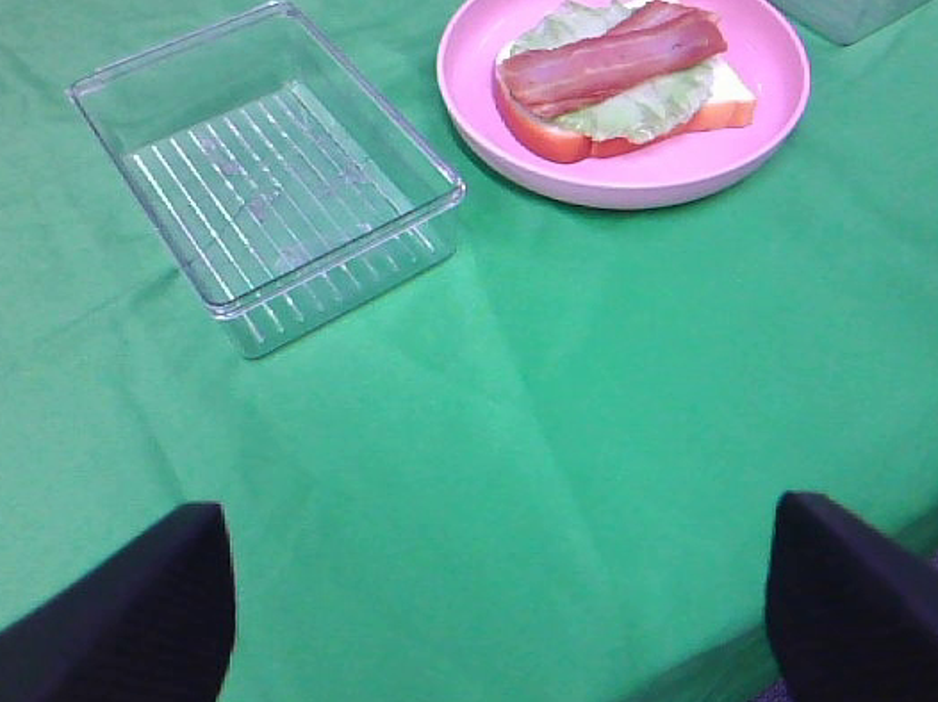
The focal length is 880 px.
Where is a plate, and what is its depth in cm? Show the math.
Position in the image: (689, 166)
Edges: (439, 79), (808, 79)
Apparent span = 808 - 439 = 369 px
Real span: about 20.7 cm
Distance = focal length * real span / apparent span = 880 * 20.7 / 369 = 49.4 cm
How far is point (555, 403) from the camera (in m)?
0.41
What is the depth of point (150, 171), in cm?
50.1
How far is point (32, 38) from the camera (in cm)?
57.4
